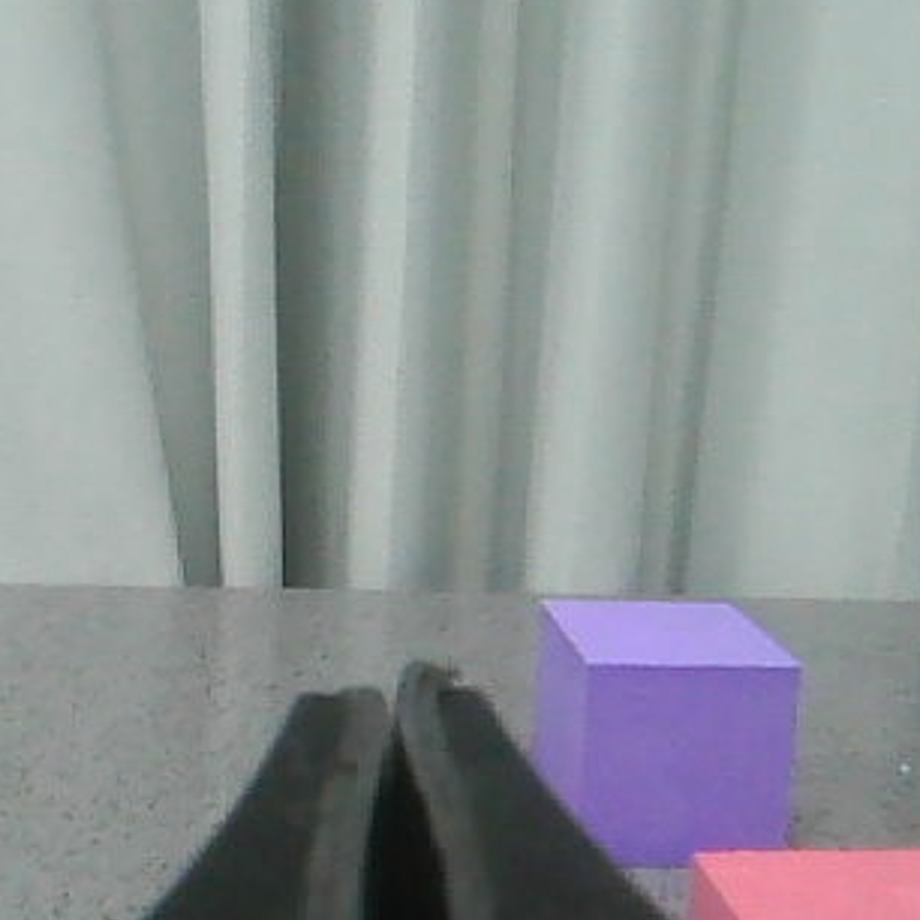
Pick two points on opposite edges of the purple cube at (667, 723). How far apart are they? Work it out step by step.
Actual size ≈ 7.8 cm
Edge pixels: (664, 865), (671, 603)
Size in pixels = √((671 − 664)² + (865 − 603)²) = 262 px
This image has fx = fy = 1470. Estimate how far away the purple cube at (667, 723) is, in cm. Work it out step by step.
Depth = focal length × actual size / size in pixels = 1470 × 7.8 / 262 = 43.8 cm
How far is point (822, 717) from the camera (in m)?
0.538
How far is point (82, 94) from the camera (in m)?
0.630
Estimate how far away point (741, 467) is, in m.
0.702
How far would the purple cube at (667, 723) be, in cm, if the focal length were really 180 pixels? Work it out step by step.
Depth = focal length × actual size / size in pixels = 180 × 7.8 / 262 = 5.4 cm
